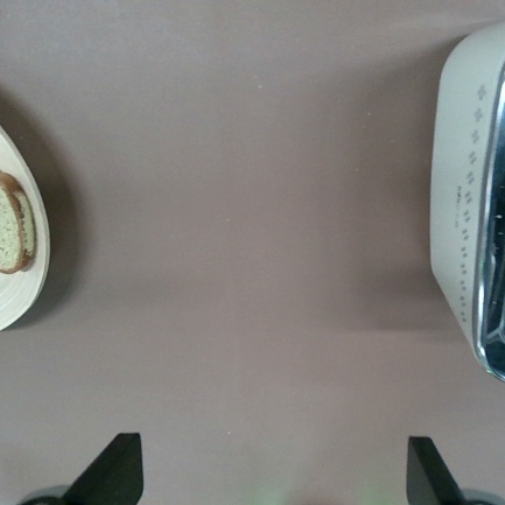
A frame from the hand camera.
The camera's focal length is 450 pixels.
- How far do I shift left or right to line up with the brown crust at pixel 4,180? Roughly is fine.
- About 27 centimeters left, I think.
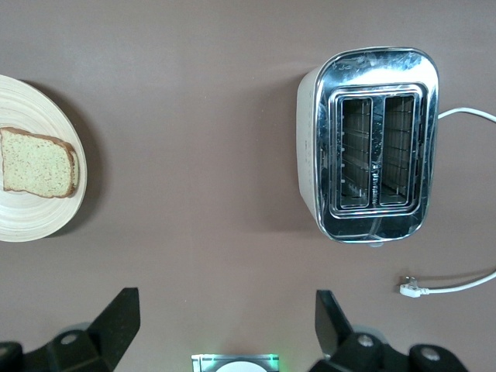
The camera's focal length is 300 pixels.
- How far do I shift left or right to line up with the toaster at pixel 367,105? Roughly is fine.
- About 16 centimeters right, I think.
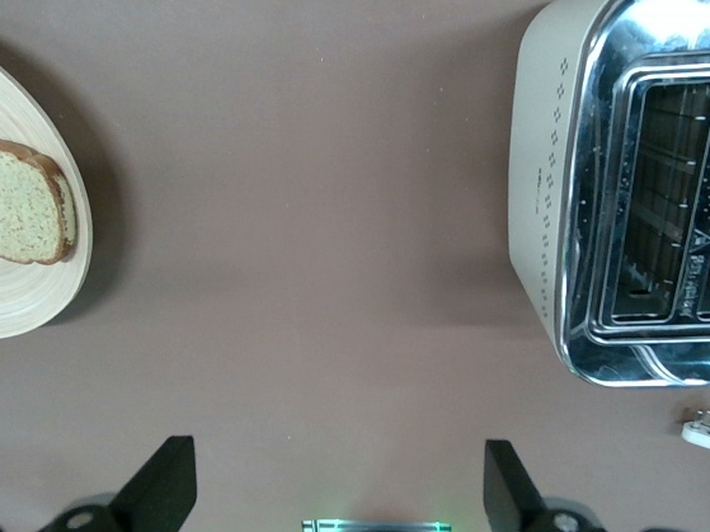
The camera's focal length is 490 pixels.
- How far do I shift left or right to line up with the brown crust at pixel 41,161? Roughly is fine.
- About 27 centimeters left, I think.
